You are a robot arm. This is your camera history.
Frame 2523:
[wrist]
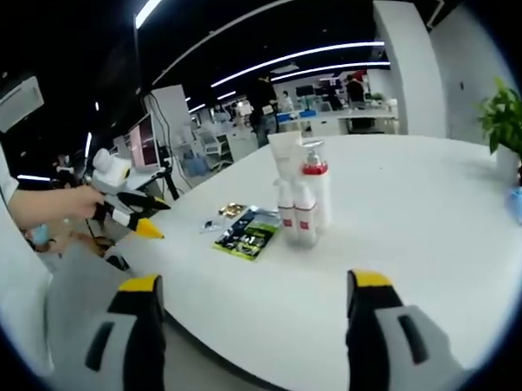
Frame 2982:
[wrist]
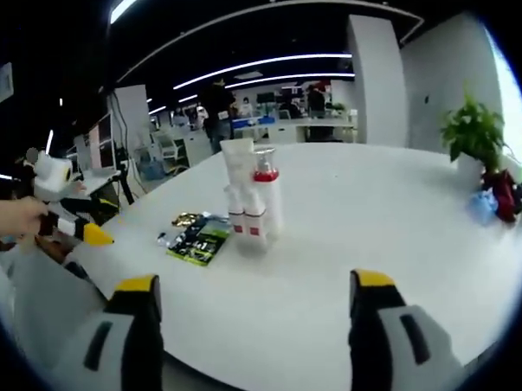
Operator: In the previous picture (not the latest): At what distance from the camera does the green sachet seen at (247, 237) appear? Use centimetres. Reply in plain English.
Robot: Estimated at 36.2 cm.
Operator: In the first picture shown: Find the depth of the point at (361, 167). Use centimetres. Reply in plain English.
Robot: 53.3 cm from the camera.
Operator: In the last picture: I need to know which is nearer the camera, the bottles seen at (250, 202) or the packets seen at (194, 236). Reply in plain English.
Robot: The bottles, by the look of it.
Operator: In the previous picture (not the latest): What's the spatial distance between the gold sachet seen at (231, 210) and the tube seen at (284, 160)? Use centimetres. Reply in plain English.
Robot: I'd say 24.4 cm.
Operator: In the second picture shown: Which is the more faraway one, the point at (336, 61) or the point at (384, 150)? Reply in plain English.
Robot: That would be the point at (336, 61).
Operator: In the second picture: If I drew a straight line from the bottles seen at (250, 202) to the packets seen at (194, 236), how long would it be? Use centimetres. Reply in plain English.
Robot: Roughly 17.5 cm in a straight line.
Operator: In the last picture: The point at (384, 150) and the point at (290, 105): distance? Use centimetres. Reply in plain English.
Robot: I get 370.5 cm.
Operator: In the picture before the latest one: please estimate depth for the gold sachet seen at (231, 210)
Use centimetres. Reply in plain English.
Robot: I'd say 49.1 cm.
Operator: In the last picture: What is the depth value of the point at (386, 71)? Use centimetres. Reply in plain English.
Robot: It's 159.8 cm away.
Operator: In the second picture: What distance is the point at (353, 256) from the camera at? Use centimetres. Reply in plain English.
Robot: 26.4 cm, roughly.
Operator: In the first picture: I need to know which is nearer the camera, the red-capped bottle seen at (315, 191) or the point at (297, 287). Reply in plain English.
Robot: It's the point at (297, 287).
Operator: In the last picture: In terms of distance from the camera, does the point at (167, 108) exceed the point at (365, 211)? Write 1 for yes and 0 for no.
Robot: 1
